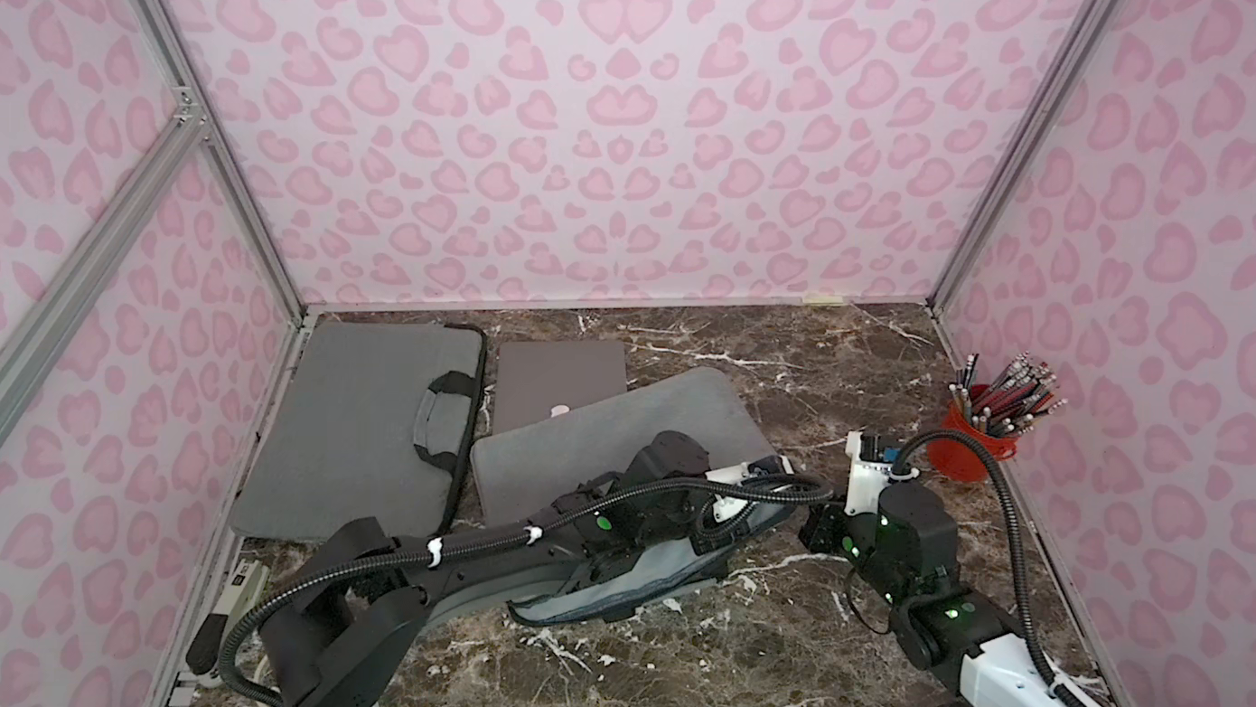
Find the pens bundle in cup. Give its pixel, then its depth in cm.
(1003, 403), 92.2 cm
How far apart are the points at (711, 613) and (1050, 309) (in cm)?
68.0
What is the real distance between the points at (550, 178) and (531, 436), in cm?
41.2
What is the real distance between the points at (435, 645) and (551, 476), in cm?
26.3
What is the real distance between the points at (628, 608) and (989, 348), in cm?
78.0
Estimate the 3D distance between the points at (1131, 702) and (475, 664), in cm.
82.8
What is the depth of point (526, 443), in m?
0.998
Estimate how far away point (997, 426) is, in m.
0.911
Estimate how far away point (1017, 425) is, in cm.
87.9
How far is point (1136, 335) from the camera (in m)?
0.856
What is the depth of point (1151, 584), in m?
0.831
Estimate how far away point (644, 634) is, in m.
0.865
